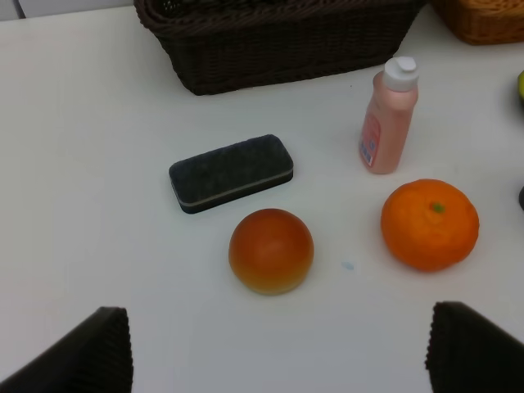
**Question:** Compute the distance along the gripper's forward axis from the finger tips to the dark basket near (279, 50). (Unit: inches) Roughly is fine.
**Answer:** Estimated 15 in.

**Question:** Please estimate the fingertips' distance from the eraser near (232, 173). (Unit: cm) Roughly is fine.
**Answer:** 30 cm.

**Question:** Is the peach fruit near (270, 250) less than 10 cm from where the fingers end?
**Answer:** nope

